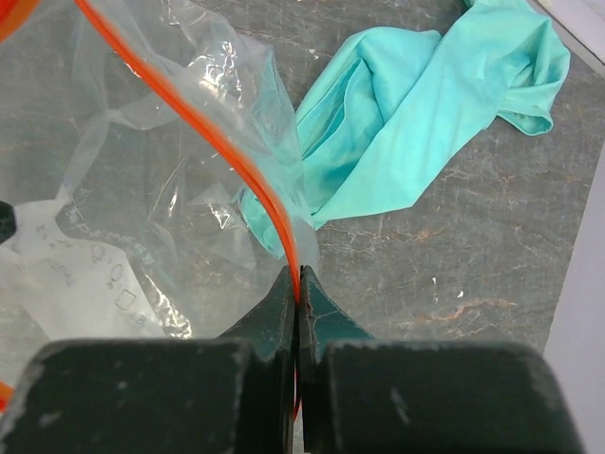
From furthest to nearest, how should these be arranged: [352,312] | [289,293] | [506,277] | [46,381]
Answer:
[506,277] > [352,312] > [289,293] > [46,381]

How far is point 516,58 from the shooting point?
443 mm

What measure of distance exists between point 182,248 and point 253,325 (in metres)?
0.263

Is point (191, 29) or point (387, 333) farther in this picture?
point (387, 333)

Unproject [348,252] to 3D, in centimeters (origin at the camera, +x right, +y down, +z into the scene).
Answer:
(4.9, 2.7, 39.7)

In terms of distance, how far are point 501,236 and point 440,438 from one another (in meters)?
0.518

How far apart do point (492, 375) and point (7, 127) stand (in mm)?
358

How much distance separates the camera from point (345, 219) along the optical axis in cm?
39.3

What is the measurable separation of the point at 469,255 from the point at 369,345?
475mm

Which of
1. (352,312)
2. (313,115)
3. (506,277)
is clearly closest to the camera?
(313,115)

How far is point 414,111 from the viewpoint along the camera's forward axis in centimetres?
37.1

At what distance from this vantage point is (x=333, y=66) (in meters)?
0.352

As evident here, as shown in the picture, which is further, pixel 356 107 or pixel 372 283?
pixel 372 283

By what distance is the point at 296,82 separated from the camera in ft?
1.203

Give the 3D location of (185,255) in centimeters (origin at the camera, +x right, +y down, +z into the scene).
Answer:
(-10.5, 2.5, 33.4)

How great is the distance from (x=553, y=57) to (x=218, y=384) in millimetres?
574

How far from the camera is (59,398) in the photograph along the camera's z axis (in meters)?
0.031

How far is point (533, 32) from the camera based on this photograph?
42.4 centimetres

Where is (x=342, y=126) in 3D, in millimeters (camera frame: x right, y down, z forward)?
(38, -96, 356)

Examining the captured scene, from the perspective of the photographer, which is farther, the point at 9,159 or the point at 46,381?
the point at 9,159

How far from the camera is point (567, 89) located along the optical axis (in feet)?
1.708

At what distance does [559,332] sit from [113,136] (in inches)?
24.65

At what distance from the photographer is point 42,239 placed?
0.954 feet
